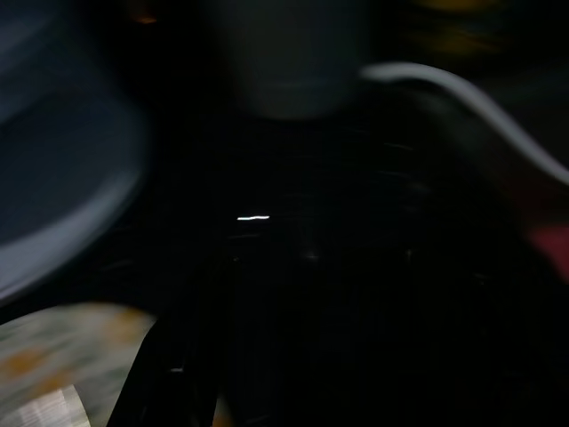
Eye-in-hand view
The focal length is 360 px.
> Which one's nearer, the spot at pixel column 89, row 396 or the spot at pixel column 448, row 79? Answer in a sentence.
Weighing the spot at pixel column 89, row 396 against the spot at pixel column 448, row 79 for camera distance, the nearer is the spot at pixel column 89, row 396.
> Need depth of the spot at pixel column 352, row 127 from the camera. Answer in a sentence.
The camera is separated from the spot at pixel column 352, row 127 by 27.1 cm.
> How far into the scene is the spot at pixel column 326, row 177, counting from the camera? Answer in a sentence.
The spot at pixel column 326, row 177 is at a depth of 24.2 cm.
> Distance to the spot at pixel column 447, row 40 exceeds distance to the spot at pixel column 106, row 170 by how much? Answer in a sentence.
The front-to-back separation from the spot at pixel column 106, row 170 back to the spot at pixel column 447, row 40 is 5.9 cm.
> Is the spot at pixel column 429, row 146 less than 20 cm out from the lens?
No
